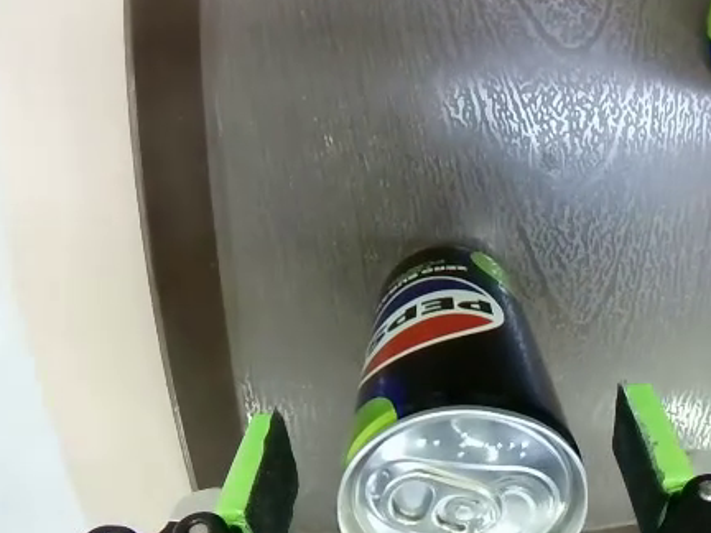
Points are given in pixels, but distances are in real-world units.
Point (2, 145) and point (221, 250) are 116 millimeters apart.
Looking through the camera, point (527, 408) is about 111 millimeters away.
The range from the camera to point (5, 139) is 231 millimeters.
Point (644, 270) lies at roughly 214 millimeters from the camera.
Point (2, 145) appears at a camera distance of 232 millimeters.
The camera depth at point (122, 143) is 224 millimeters.
